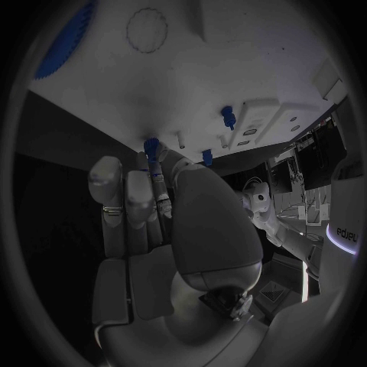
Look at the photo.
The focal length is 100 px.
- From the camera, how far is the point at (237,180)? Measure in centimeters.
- 124.1 cm
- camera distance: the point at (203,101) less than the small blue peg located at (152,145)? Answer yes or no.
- yes
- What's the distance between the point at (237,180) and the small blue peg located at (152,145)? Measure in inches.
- 53.6 in
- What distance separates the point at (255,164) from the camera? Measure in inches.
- 19.2 in
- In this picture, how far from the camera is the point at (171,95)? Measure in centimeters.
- 7.8 cm
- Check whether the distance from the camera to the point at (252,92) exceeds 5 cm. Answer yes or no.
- yes
